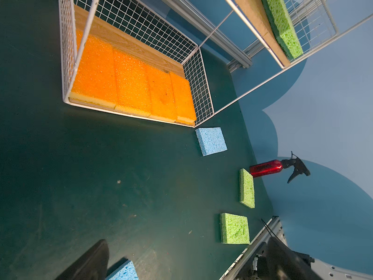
Aim at the green sponge at pixel (282, 27) image vertical direction: up
the green sponge at pixel (282, 27) left or right of hand: right
TCP to the green sponge at pixel (282, 27) along tool axis: 218mm
